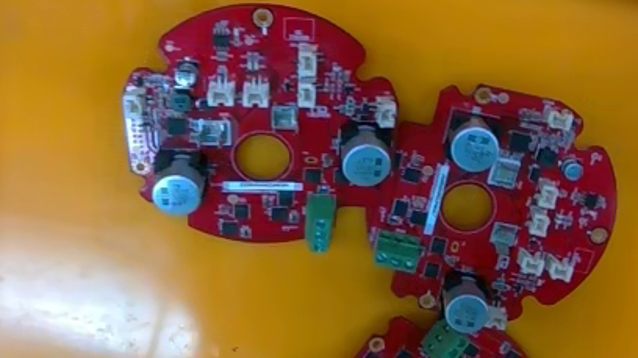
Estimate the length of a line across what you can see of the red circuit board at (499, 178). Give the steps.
Real span ≈ 7.2 cm
Opposite edges: (476, 276), (520, 94)
Span in pixels = √((520 − 476)² + (276 − 94)²) = 187 px
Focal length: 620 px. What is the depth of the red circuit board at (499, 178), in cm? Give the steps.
Distance = focal length × real span ÷ span in pixels = 620 × 7.2 ÷ 187 = 23.9 cm
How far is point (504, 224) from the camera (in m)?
0.228
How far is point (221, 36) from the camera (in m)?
0.192
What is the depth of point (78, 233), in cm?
22.7
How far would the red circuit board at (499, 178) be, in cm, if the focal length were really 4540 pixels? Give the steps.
Distance = focal length × real span ÷ span in pixels = 4540 × 7.2 ÷ 187 = 174.8 cm
